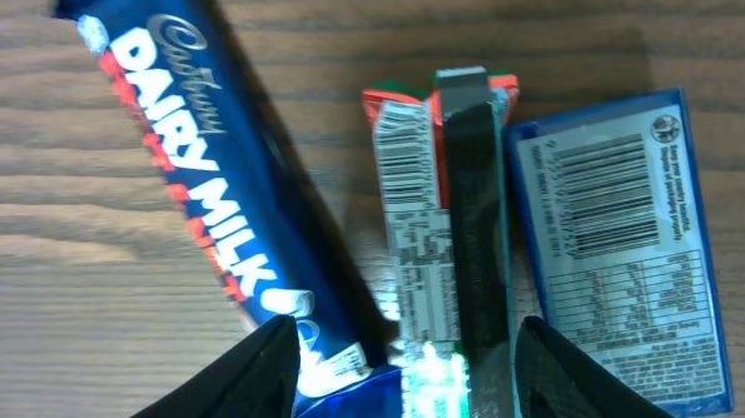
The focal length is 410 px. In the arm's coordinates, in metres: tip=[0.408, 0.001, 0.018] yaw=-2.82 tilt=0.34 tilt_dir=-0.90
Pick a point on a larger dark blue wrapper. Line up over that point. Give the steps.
Larger dark blue wrapper: pixel (138, 9)
Where the gripper would land: (404, 320)
Offset right in the picture ≈ -0.068 m
Offset up in the picture ≈ 0.077 m
Picture right, in the arm's axes = (cos(yaw), sin(yaw)) = (cos(-2.82), sin(-2.82)) = (-0.949, -0.316)
Picture up, in the arm's axes = (-sin(yaw), cos(yaw)) = (0.316, -0.949)
Move = offset right · picture right + offset up · picture up = -0.068 · (-0.949, -0.316) + 0.077 · (0.316, -0.949) = (0.089, -0.052) m
New position = tip + move = (0.408, 0.001) + (0.089, -0.052) = (0.497, -0.051) m
Length of the move = √(0.089² + (-0.052)²) = 0.103 m
Lined up before moving (within 0.02 m)? 0.103 ≥ 0.02, so no
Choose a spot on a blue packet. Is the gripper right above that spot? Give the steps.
Blue packet: pixel (602, 159)
Where the gripper would land: (404, 320)
Offset right in the picture ≈ 0.044 m
Offset up in the picture ≈ 0.042 m
Picture right, in the arm's axes = (cos(yaw), sin(yaw)) = (cos(-2.82), sin(-2.82)) = (-0.949, -0.316)
Picture up, in the arm's axes = (-sin(yaw), cos(yaw)) = (0.316, -0.949)
Move = offset right · picture right + offset up · picture up = 0.044 · (-0.949, -0.316) + 0.042 · (0.316, -0.949) = (-0.028, -0.054) m
New position = tip + move = (0.408, 0.001) + (-0.028, -0.054) = (0.380, -0.053) m
Length of the move = √((-0.028)² + (-0.054)²) = 0.061 m
Lined up (within 0.02 m)? 0.061 ≥ 0.02, so no
